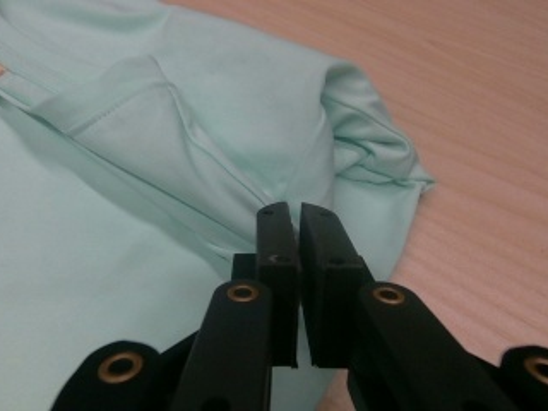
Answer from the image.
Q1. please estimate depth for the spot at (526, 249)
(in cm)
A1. 13.7 centimetres

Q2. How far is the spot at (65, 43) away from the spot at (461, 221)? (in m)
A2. 0.185 metres

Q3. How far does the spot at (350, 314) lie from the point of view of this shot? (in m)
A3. 0.074 metres

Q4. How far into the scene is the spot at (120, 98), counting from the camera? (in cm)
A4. 13.7 centimetres

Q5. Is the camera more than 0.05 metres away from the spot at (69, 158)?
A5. Yes

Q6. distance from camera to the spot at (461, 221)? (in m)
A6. 0.140 metres

